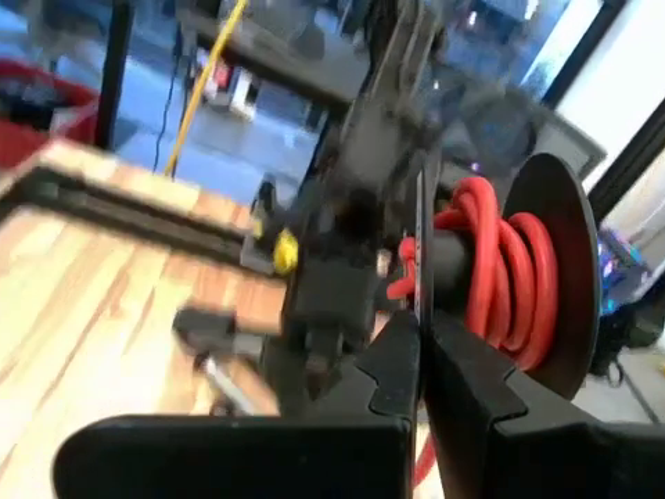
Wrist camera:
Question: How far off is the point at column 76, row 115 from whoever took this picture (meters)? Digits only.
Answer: 2.02

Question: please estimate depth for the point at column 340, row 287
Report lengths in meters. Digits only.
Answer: 0.28

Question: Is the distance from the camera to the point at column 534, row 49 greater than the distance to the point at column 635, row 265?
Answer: Yes

